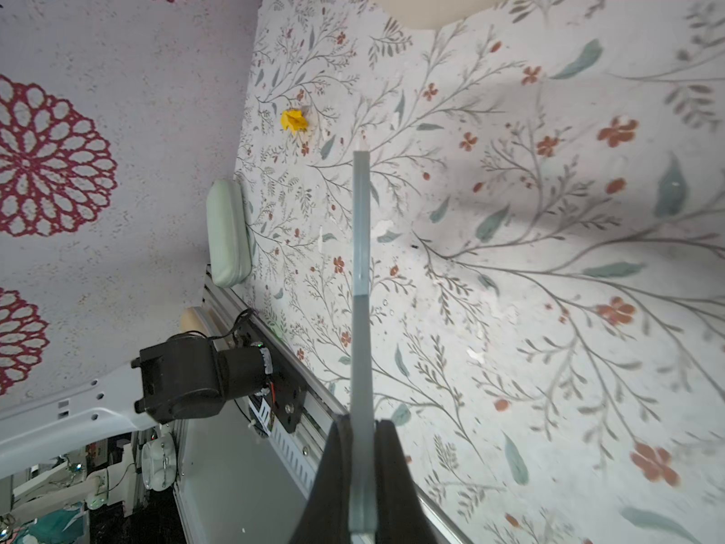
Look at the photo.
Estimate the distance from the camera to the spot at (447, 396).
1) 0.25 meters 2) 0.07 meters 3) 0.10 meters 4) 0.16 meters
1) 0.25 meters
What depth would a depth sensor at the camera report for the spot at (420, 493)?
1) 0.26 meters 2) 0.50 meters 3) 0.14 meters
1) 0.26 meters
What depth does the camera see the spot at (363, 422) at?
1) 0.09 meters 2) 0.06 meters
1) 0.09 meters
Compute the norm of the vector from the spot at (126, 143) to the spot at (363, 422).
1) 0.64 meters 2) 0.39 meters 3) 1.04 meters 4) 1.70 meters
1) 0.64 meters
